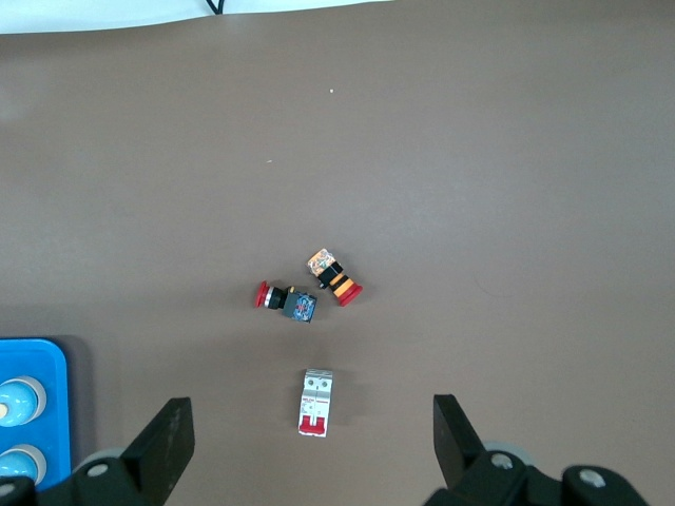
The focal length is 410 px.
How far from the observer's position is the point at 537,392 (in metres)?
0.565

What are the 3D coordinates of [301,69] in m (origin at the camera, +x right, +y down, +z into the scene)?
(-0.053, -0.254, 0.556)

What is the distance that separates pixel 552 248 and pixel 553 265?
0.023m

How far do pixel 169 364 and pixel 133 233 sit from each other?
0.189 meters

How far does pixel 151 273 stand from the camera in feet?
1.856

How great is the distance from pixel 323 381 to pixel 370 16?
49.4 centimetres

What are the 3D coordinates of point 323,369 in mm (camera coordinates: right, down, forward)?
(-23, 160, 566)

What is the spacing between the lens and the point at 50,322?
1.866ft

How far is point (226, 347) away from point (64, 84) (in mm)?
428

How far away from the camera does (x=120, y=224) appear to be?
0.565m

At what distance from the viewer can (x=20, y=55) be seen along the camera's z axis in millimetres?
561

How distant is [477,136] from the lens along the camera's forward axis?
21.88 inches

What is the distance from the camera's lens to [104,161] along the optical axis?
563 mm

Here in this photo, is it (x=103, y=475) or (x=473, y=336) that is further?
(x=473, y=336)

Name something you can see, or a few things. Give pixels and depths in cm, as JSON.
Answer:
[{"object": "bells", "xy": [16, 400], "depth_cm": 53.5}]

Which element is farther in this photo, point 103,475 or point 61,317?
point 61,317

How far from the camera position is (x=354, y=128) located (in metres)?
0.557
